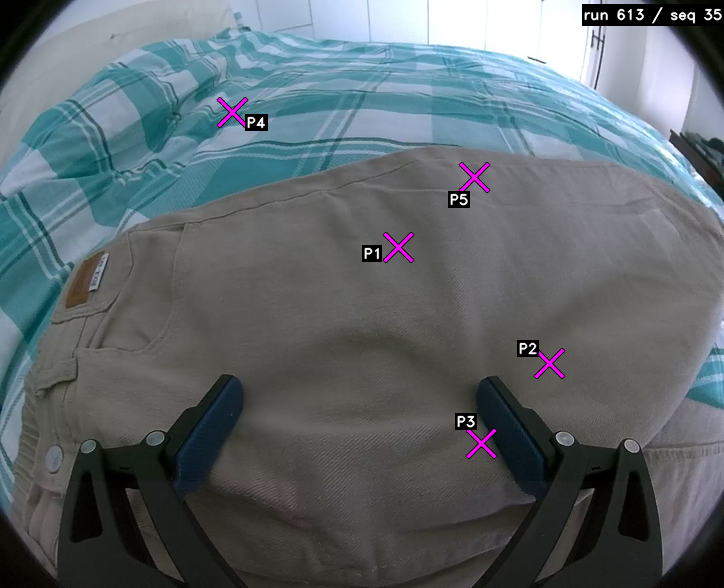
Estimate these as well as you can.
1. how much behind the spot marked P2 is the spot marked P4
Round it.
Estimated 22 cm.
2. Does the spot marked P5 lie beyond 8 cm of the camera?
Yes.
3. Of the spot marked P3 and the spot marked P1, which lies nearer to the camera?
the spot marked P3
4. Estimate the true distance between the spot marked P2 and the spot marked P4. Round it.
It comes to 45 cm.
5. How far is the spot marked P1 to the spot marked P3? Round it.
My estimate is 9 cm.
